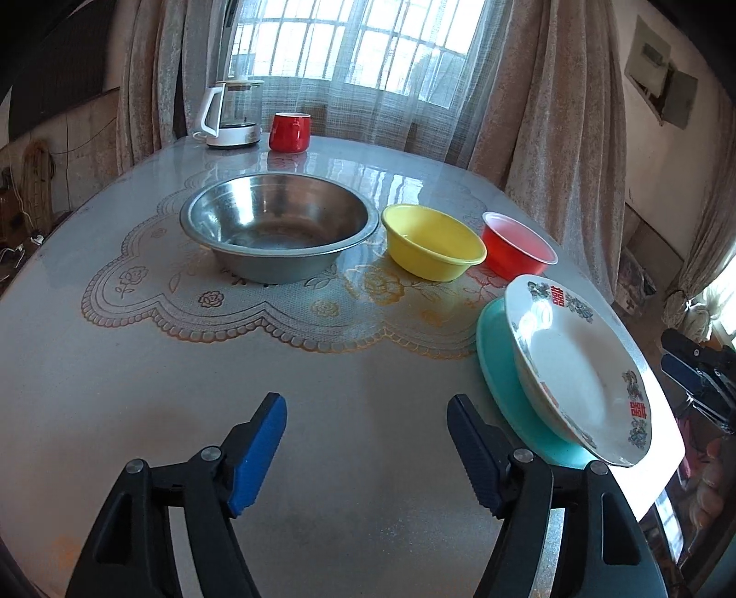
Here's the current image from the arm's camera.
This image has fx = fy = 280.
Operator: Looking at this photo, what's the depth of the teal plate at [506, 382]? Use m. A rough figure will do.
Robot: 0.19 meters
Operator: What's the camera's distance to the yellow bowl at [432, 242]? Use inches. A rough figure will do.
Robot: 13 inches
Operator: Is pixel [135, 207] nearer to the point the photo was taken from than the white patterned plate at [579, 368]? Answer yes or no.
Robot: no
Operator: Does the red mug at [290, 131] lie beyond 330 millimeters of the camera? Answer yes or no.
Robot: yes
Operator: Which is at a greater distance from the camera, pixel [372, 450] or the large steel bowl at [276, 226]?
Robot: the large steel bowl at [276, 226]
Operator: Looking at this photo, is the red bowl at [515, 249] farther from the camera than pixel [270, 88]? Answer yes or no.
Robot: no
